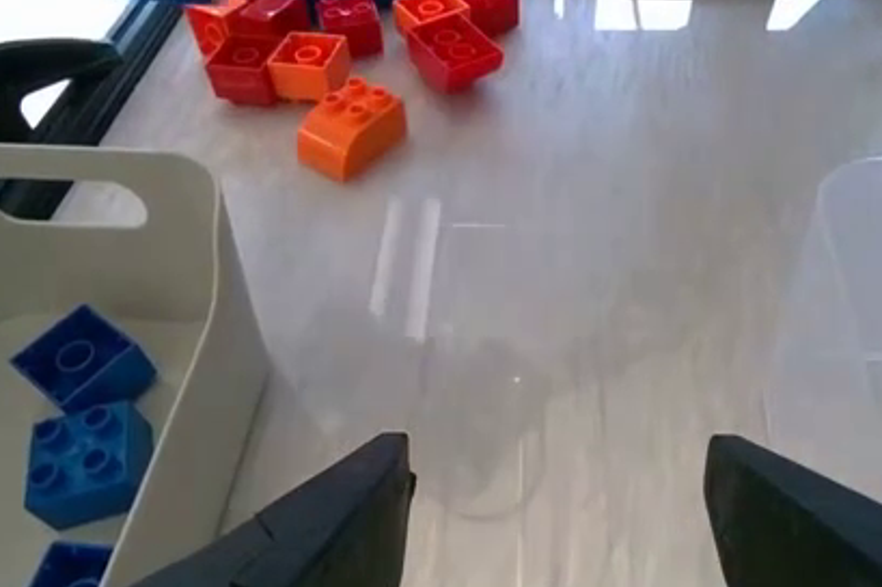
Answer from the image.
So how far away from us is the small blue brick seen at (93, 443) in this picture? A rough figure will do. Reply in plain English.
Looking through the camera, the small blue brick seen at (93, 443) is about 9 in away.
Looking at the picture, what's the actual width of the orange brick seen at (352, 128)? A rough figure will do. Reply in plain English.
The real-world width of the orange brick seen at (352, 128) is close to 2 in.
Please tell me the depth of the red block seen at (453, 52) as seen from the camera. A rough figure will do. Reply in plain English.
In camera coordinates, the red block seen at (453, 52) has a depth of 14 in.
